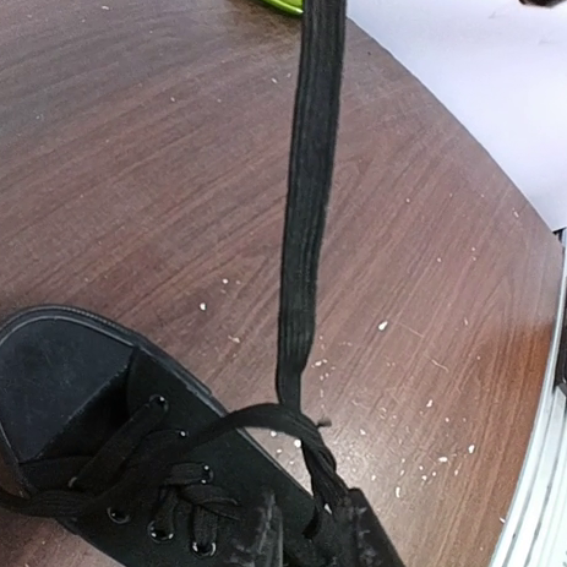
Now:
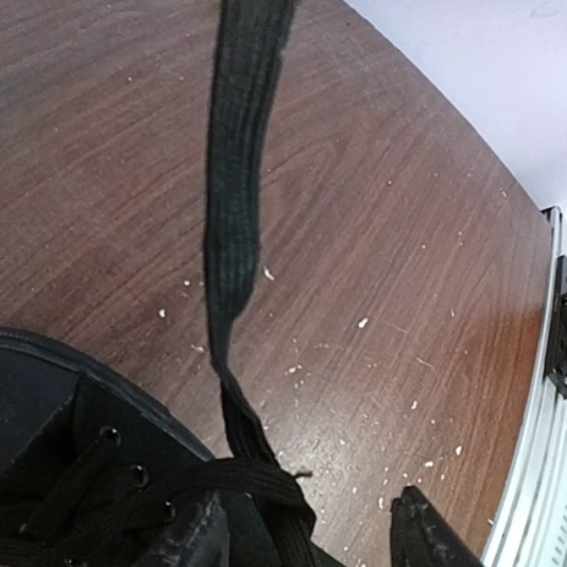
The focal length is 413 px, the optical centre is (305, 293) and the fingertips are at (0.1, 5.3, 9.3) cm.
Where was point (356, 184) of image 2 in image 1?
[377, 201]
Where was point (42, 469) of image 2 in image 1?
[96, 427]
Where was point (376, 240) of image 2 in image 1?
[395, 252]
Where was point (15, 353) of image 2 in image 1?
[78, 325]
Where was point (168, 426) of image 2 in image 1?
[209, 400]
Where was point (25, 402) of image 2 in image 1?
[85, 367]
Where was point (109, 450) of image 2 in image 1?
[158, 414]
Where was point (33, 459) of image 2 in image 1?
[89, 417]
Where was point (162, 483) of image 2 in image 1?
[202, 448]
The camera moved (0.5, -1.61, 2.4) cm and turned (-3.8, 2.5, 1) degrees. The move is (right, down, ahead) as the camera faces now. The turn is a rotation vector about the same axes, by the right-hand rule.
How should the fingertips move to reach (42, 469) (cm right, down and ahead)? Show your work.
In image 1: (96, 427)
Lens distortion: too large to triangulate
Estimated depth: about 10.7 cm
Right of the camera: about -8.6 cm
Down from the camera: about 5.7 cm
From the fingertips = (right, down, depth) - fingertips = (-8.6, 5.7, 10.7) - (0.1, 5.3, 9.3) = (-8.7, 0.4, 1.4) cm
Would closing now pinch that exact spot? no
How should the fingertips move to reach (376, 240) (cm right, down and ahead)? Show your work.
In image 1: (395, 252)
Lens distortion: small
Without the rotation = (395, 252) rotated by (3.8, -2.5, -1) degrees = (376, 223)
Parallax in y = 223 - 240 = -17 px
Pixels from centre = 223 - 293 = -70 px
Depth = (focal length * move down - pixels from centre * move ahead) / parallax = (413 * (-1.61) - (-70) * 2.4) / (-17) = (-664.93 - (-168)) / (-17) = -496.93 / (-17) = 29.2 cm
Right of the camera = (x - centre x) * depth / focal length = (376 - 305) * 29.2 / 413 = 5.0 cm
Down from the camera = (y - centre y) * depth / focal length = (240 - 293) * 29.2 / 413 = -3.7 cm
From the fingertips = (right, down, depth) - fingertips = (5.0, -3.7, 29.2) - (0.1, 5.3, 9.3) = (4.9, -9.0, 19.9) cm
Would closing now pinch that exact spot? no
